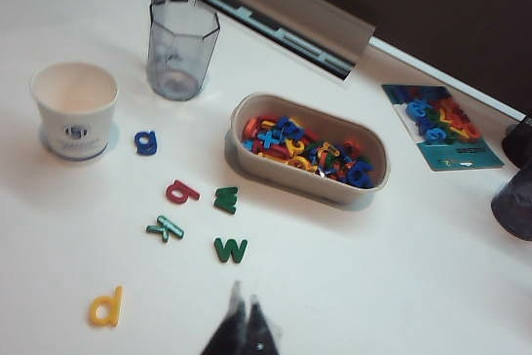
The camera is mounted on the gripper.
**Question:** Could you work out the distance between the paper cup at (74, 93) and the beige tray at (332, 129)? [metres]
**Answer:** ~0.294 metres.

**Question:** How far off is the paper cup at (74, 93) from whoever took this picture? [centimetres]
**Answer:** ~45.2 centimetres.

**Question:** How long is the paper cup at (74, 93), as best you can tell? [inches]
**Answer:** ~3.7 inches.

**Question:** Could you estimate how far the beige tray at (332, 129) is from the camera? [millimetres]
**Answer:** ~556 millimetres.

